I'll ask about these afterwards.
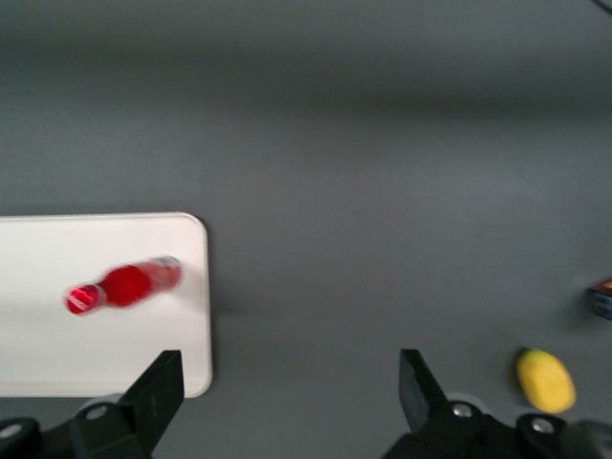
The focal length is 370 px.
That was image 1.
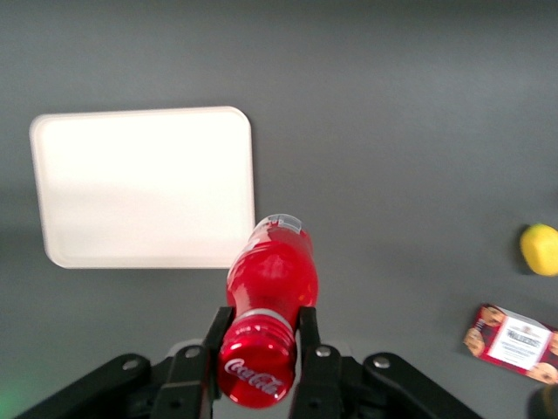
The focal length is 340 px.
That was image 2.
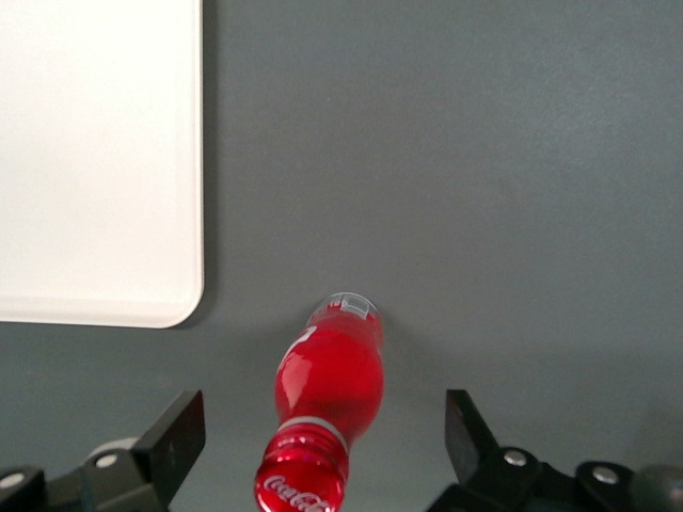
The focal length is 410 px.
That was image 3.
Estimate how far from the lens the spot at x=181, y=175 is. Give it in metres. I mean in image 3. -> about 0.295 m
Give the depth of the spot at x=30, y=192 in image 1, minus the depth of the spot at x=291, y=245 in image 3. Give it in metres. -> 0.229 m
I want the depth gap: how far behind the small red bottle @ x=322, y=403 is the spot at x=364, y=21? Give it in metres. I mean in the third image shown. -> about 0.113 m
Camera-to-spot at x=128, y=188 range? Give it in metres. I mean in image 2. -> about 0.559 m
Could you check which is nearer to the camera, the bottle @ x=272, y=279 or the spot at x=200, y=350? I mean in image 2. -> the spot at x=200, y=350
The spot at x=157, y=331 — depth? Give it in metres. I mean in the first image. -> about 0.530 m
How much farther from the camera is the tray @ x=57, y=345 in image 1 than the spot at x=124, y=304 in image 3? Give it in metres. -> 0.226 m
